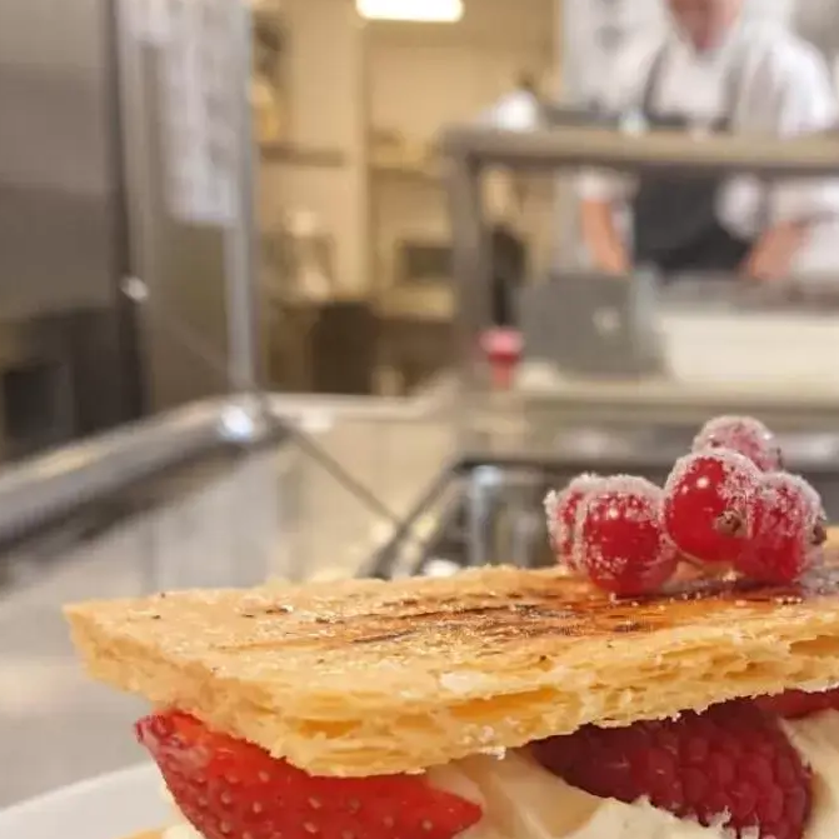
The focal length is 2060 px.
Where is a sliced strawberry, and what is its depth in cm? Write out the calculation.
Position in the image: (295, 802)
Opposite edges: (139, 738), (455, 838)
Size in pixels = √((455 − 139)² + (838 − 738)²) = 331 px
True size ≈ 3.3 cm
Depth = focal length × true size / size in pixels = 2060 × 3.3 / 331 = 20.5 cm
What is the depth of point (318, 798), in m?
0.206
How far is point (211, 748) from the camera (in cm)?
21.0
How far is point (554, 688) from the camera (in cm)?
20.6
